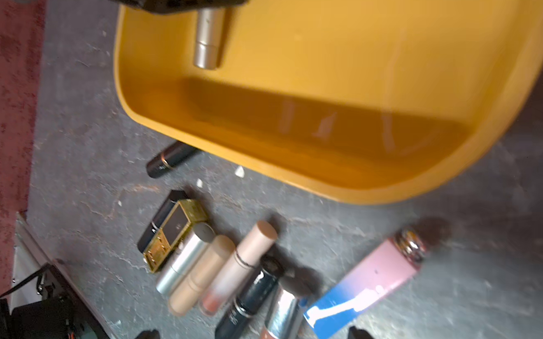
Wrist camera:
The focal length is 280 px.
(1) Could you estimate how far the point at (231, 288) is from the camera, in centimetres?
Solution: About 21.0 cm.
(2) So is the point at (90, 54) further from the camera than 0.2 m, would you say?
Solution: Yes.
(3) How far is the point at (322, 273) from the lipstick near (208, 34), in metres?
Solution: I get 0.187 m.
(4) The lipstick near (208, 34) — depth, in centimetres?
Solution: It's 22.1 cm away.
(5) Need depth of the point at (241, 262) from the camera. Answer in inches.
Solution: Approximately 7.9 in.
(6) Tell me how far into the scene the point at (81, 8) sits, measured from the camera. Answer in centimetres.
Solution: It's roughly 40.4 cm from the lens.
